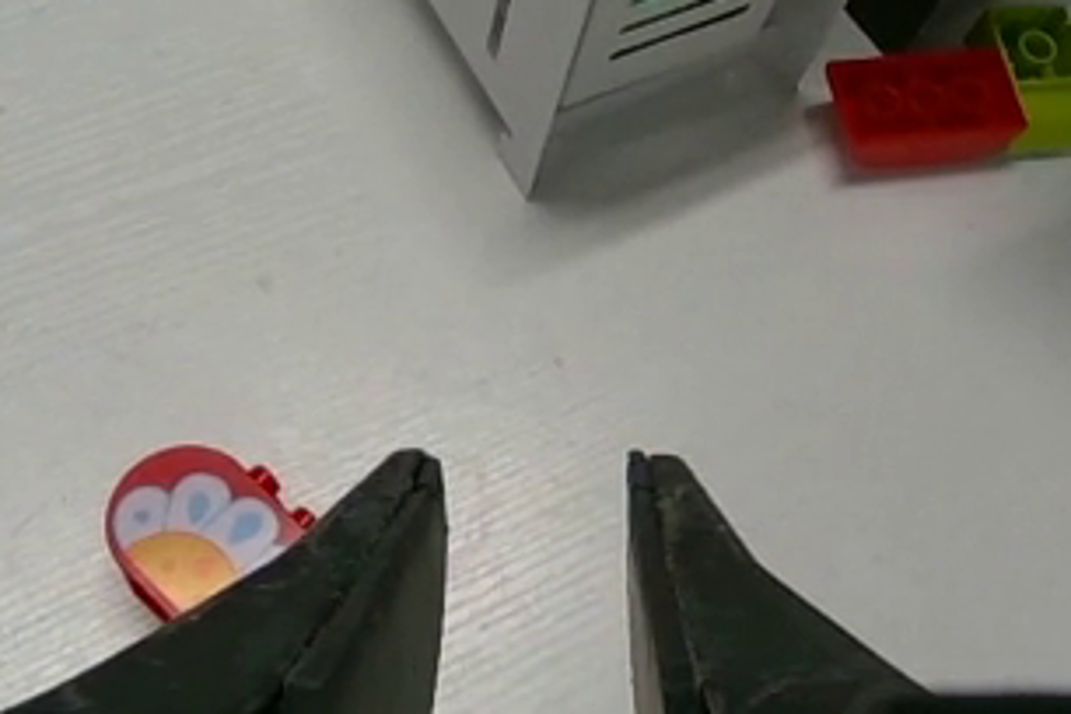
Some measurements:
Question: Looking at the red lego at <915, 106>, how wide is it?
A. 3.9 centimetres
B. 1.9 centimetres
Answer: A. 3.9 centimetres

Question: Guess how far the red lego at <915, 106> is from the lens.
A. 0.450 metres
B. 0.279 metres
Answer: A. 0.450 metres

